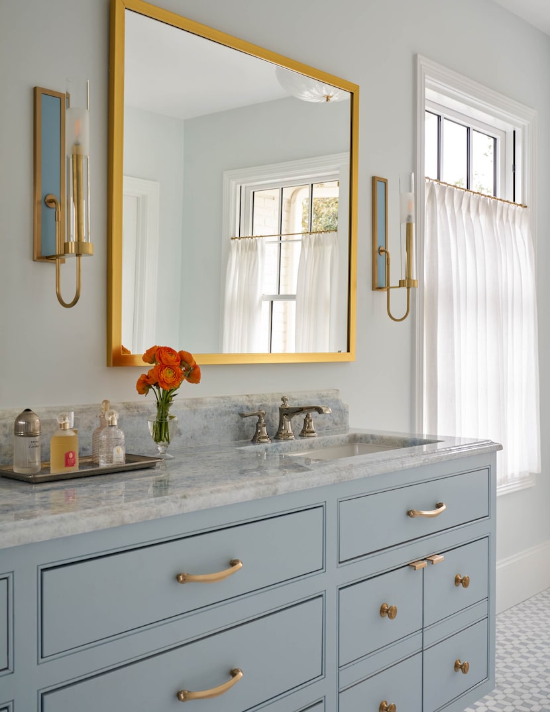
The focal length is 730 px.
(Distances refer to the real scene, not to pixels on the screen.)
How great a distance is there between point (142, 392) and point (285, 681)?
729 mm

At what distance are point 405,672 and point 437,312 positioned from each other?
152 cm

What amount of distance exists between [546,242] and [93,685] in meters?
3.27

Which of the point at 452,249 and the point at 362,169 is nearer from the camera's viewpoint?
the point at 362,169

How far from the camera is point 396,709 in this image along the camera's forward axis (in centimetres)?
192

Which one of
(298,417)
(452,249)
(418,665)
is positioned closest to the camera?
(418,665)

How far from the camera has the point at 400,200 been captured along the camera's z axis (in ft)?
8.38

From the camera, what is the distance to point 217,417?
212cm

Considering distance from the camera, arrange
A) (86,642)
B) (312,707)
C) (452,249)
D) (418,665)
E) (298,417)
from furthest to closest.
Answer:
(452,249) > (298,417) > (418,665) > (312,707) > (86,642)

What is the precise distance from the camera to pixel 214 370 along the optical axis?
2.16m

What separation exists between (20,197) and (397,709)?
1.61 meters

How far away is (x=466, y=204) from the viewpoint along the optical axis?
322 cm

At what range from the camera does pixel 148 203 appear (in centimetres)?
195

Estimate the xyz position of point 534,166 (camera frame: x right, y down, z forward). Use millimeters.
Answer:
(1296, -945, 3633)

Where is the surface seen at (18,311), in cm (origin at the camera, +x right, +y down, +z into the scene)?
(-60, -10, 170)

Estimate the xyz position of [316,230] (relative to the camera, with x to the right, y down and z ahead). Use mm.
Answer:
(139, -422, 2441)

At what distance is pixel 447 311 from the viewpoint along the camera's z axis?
3.08 m

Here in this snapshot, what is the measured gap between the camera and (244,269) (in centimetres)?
221

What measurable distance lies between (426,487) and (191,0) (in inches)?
59.8

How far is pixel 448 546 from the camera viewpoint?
82.1 inches

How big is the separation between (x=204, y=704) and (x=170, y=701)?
9cm

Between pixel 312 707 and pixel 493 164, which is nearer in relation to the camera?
pixel 312 707

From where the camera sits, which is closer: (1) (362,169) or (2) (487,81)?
(1) (362,169)
